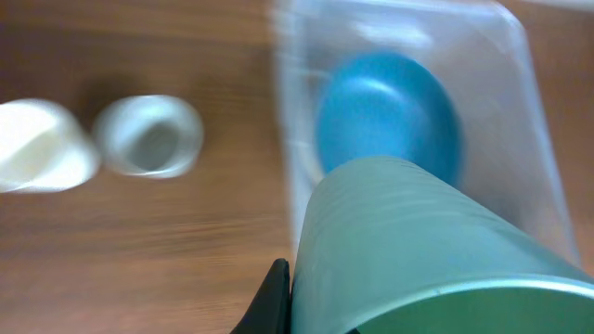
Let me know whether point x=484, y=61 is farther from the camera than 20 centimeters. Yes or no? yes
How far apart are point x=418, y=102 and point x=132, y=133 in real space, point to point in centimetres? 34.3 centimeters
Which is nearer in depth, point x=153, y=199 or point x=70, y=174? point x=70, y=174
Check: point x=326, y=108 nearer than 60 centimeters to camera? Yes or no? yes
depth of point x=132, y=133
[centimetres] 31.3 centimeters
